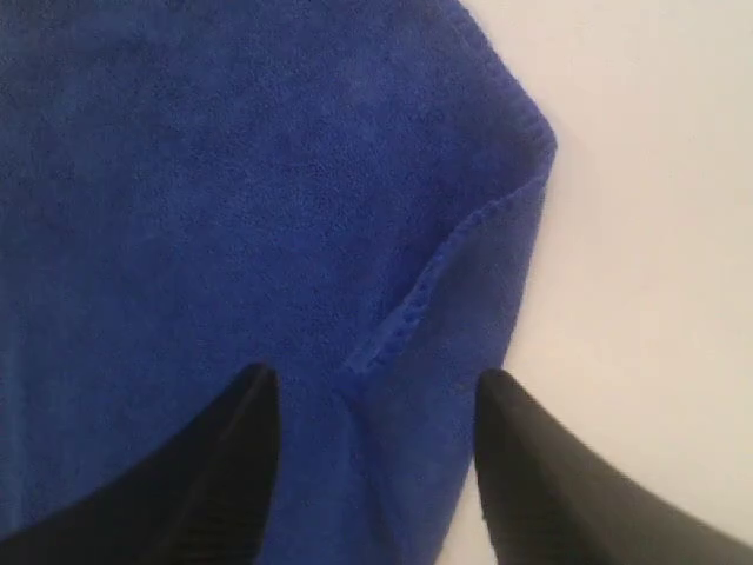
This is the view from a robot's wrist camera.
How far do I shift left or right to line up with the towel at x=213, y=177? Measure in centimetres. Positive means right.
-5.5
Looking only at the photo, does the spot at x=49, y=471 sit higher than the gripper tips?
no
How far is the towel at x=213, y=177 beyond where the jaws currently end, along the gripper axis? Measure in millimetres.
99
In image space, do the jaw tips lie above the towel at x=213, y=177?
no
